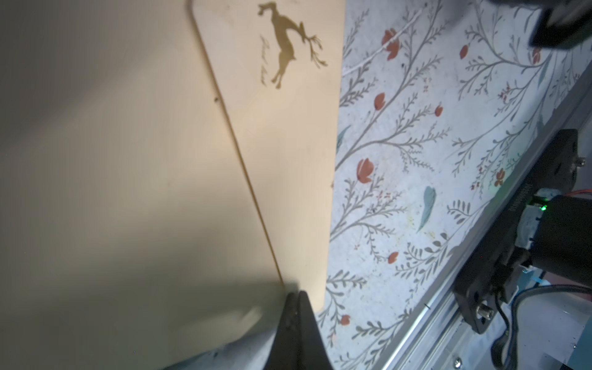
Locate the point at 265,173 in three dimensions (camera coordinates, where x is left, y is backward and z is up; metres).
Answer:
(0.011, -0.079, 0.004)

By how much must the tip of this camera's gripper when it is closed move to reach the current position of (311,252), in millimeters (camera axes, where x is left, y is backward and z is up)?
(-8, -3, 22)

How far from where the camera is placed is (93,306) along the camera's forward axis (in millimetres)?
63

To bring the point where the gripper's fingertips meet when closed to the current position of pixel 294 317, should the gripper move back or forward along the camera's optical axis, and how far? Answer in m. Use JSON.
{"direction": "back", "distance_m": 0.018}

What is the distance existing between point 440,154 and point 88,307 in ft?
0.571

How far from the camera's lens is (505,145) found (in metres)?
0.163

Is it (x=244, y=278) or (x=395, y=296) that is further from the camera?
(x=395, y=296)

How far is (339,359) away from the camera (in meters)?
0.120

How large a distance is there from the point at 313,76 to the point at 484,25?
0.128m

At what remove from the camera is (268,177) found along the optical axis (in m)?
0.080

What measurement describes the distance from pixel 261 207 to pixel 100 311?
57mm

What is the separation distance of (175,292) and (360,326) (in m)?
0.105

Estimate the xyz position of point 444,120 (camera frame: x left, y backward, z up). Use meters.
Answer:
(-0.090, -0.125, 0.037)

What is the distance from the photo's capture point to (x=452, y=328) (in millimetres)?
176

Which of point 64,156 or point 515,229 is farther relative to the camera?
point 515,229

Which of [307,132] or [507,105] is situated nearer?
[307,132]

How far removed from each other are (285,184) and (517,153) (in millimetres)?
212

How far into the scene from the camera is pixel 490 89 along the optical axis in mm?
141

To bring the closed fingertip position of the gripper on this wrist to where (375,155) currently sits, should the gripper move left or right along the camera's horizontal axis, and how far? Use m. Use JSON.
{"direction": "right", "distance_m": 0.041}

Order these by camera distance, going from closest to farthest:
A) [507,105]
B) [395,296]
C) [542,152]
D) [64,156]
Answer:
[64,156] < [395,296] < [507,105] < [542,152]

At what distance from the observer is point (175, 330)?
0.075 metres

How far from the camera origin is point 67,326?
0.061 metres

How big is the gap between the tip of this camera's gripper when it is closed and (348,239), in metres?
0.040

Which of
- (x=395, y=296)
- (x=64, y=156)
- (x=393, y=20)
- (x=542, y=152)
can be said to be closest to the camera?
(x=64, y=156)

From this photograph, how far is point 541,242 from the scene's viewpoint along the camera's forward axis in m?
0.165

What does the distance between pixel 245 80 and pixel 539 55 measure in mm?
236

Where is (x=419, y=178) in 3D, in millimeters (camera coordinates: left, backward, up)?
(-73, -124, 4)
